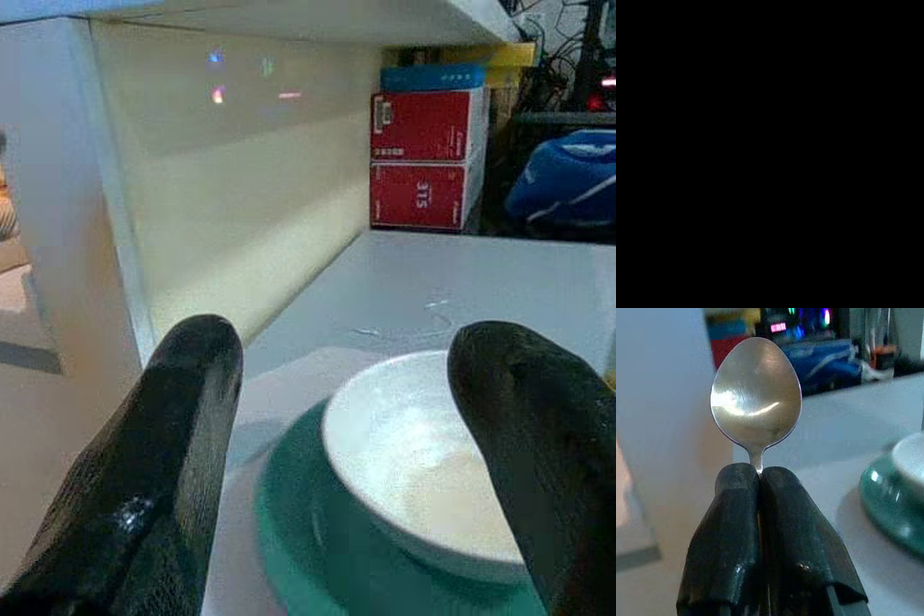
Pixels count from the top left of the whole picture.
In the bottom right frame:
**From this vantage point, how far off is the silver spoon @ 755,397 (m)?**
The depth is 0.131 m.

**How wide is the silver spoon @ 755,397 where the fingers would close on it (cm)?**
4.5 cm or so.

